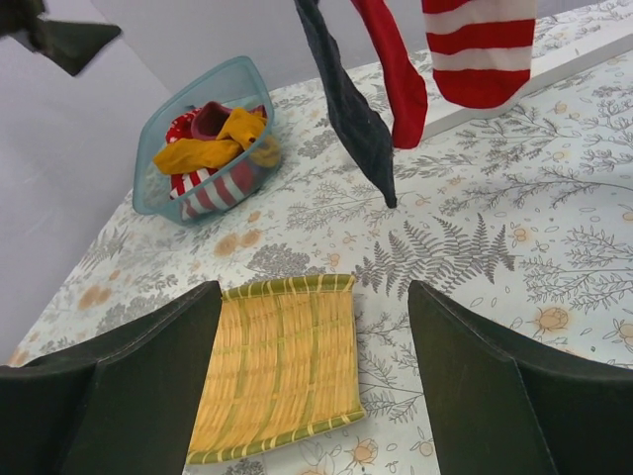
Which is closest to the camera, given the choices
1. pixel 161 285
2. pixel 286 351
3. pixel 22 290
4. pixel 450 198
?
pixel 286 351

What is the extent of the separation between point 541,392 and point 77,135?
0.887 metres

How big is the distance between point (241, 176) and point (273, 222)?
7.8cm

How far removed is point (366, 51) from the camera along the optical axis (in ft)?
2.124

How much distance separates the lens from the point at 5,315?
66.5 centimetres

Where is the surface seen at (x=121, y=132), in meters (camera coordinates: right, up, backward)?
(-0.418, 0.234, -0.823)

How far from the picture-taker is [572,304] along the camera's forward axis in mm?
285

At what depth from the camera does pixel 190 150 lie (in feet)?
1.882

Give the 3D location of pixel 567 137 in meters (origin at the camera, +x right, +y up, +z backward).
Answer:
(0.242, 0.101, -0.371)

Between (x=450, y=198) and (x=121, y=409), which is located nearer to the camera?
(x=121, y=409)

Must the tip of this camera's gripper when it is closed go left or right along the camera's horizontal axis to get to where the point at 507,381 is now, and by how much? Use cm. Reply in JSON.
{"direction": "right", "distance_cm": 3.7}

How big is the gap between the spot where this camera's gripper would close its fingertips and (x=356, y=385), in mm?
179

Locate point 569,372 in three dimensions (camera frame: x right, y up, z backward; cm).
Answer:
(4.4, -2.3, -6.6)

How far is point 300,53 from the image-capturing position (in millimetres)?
702

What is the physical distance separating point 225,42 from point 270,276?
52.4cm

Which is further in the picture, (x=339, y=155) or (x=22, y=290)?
(x=22, y=290)

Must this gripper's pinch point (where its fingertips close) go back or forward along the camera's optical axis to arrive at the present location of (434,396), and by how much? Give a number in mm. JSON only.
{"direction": "back", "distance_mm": 31}

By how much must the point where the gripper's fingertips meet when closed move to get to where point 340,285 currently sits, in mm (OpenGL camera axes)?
(23, -21, -209)

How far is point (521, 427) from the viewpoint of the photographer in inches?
2.66

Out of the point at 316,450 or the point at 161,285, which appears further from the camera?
the point at 161,285

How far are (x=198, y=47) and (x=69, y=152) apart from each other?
0.325 metres

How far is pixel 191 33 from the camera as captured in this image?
2.457 feet

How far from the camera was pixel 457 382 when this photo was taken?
0.324 feet

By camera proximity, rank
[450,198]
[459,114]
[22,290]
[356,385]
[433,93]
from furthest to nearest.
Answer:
[22,290] > [433,93] > [459,114] > [450,198] > [356,385]

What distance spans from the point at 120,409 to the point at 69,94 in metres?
0.857

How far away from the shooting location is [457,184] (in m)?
0.402

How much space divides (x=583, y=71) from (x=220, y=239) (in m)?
0.475
